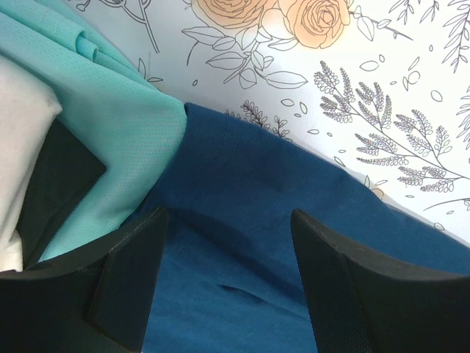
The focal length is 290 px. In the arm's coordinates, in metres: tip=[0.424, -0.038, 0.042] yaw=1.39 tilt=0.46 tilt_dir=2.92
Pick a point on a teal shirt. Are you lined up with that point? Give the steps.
Teal shirt: pixel (133, 125)
Spot straight below the gripper: (226, 201)
Offset right in the image: about -0.042 m
Offset up in the image: about 0.047 m
Image right, in the arm's axes = (cos(yaw), sin(yaw)) = (cos(1.39), sin(1.39)) = (0.180, 0.984)
Image up, in the arm's axes = (-sin(yaw), cos(yaw)) = (-0.984, 0.180)
Move = offset right * image right + offset up * image up = -0.042 * (0.180, 0.984) + 0.047 * (-0.984, 0.180) = (-0.054, -0.033) m
Goal = tip + move = (0.424, -0.038) + (-0.054, -0.033) = (0.370, -0.071) m
Distance to move = sqrt((-0.054)^2 + (-0.033)^2) = 0.063 m
Lined up (within 0.02 m)? 0.063 >= 0.02, so no
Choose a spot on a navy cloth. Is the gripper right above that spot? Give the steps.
Navy cloth: pixel (229, 293)
Spot straight below the gripper: (226, 201)
Offset right in the image: about 0.002 m
Offset up in the image: about -0.073 m
Image right, in the arm's axes = (cos(yaw), sin(yaw)) = (cos(1.39), sin(1.39)) = (0.180, 0.984)
Image up, in the arm's axes = (-sin(yaw), cos(yaw)) = (-0.984, 0.180)
Move = offset right * image right + offset up * image up = 0.002 * (0.180, 0.984) + (-0.073) * (-0.984, 0.180) = (0.072, -0.011) m
Goal = tip + move = (0.424, -0.038) + (0.072, -0.011) = (0.496, -0.049) m
Distance to move = sqrt(0.072^2 + (-0.011)^2) = 0.073 m
Lined up (within 0.02 m)? 0.073 >= 0.02, so no
